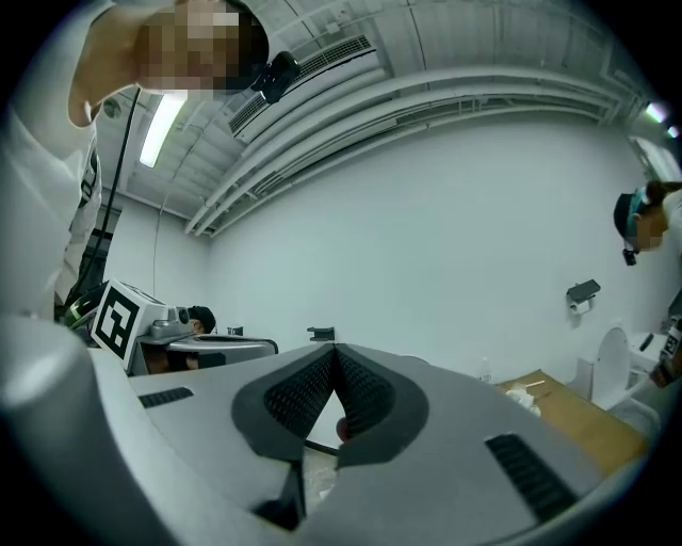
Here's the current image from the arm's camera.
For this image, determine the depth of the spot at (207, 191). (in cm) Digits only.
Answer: 172.9
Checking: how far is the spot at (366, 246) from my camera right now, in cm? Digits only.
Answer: 109.1
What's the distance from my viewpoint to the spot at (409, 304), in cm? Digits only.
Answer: 89.3
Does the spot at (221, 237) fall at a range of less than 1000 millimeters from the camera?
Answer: No
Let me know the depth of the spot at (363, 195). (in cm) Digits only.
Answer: 117.7
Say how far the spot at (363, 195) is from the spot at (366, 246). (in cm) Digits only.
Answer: 42.5
